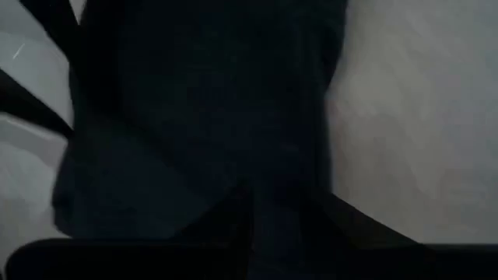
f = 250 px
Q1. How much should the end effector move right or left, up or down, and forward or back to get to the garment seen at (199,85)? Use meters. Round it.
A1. 0.04 left, 0.03 up and 0.06 forward

